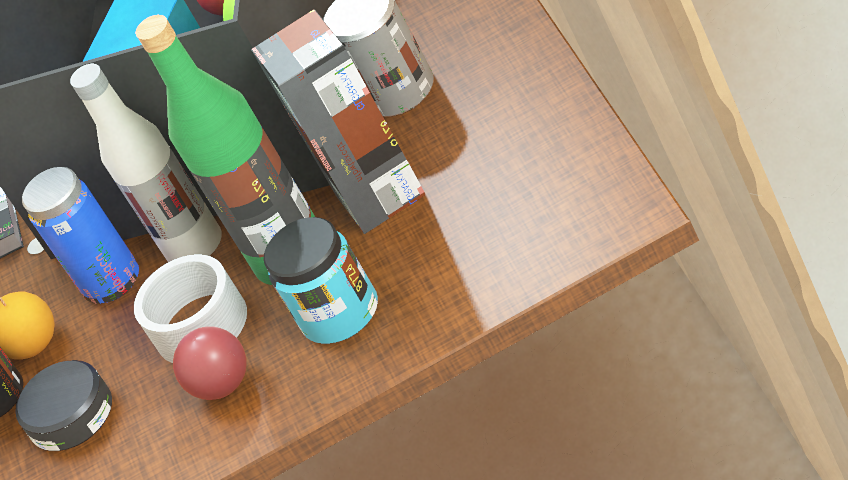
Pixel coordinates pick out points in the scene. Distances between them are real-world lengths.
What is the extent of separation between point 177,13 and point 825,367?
735 millimetres

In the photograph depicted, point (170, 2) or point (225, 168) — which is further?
point (170, 2)

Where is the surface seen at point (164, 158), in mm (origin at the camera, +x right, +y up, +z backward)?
(-240, 75, -2607)

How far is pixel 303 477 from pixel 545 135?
110.8cm

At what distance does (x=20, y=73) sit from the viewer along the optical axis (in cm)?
279.5

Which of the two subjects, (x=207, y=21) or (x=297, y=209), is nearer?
(x=297, y=209)

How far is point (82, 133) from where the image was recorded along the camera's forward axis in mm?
2644

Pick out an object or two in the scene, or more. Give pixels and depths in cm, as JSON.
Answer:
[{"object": "bottle", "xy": [147, 171], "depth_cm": 259.8}, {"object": "can", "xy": [382, 52], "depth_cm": 265.7}]

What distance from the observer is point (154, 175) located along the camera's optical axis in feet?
8.54

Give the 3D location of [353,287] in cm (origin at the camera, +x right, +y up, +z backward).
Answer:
(-6.2, -4.2, -250.1)

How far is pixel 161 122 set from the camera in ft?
8.63

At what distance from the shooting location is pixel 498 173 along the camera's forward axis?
2604 mm

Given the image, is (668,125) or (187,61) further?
(668,125)

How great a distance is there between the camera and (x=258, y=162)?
8.275 feet

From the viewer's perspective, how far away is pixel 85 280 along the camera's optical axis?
8.734 feet

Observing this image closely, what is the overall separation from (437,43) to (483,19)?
51 mm

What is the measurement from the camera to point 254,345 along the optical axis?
2572 millimetres

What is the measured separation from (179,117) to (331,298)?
0.21 m
